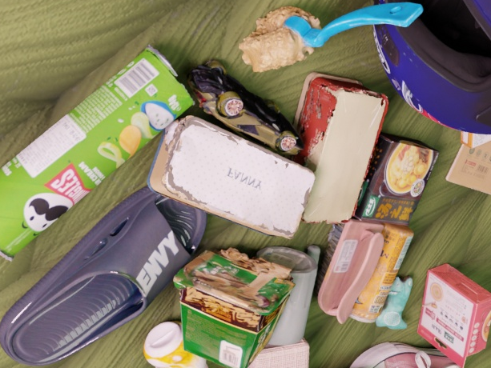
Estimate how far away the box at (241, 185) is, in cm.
79.4
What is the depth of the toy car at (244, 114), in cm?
79.1
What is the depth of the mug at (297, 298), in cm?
95.8
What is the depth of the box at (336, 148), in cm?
88.1
